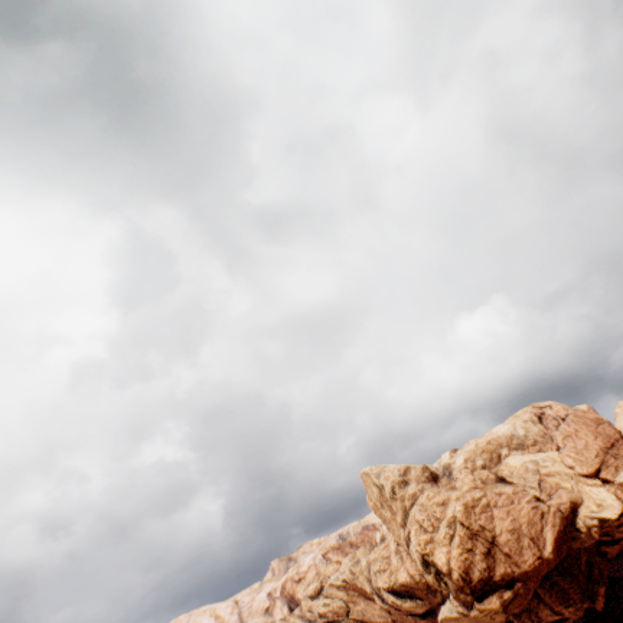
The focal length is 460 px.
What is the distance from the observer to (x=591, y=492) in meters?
68.7

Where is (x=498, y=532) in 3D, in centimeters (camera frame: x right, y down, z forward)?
(2762, 3190, 6416)

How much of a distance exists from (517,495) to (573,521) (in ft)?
29.9

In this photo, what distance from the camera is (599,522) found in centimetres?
6578

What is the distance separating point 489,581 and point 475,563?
11.3 ft

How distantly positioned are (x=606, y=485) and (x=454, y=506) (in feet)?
81.8

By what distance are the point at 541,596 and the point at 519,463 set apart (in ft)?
63.7

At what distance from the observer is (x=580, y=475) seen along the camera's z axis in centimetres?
7069

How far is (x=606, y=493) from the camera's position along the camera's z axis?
223 feet

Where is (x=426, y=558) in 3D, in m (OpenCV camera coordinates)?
(17.93, 36.86, 67.88)

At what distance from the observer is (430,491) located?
76.5 meters

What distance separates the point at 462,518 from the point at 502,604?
1244 cm

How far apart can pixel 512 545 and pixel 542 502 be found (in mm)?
9239

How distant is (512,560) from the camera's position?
6277 centimetres

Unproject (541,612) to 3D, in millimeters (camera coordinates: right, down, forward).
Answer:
(36074, 46227, 67834)

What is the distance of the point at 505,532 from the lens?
6384 centimetres

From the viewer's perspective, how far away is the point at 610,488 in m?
68.4

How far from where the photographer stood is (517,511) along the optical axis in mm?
65529
